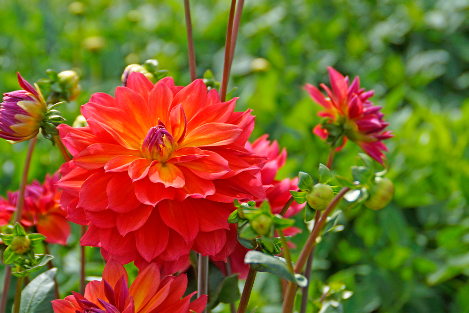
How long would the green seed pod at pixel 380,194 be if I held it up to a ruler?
0.024 m
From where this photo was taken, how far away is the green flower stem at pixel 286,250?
0.337 m
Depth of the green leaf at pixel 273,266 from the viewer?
0.333 m
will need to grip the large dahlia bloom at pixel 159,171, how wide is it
0.141 m
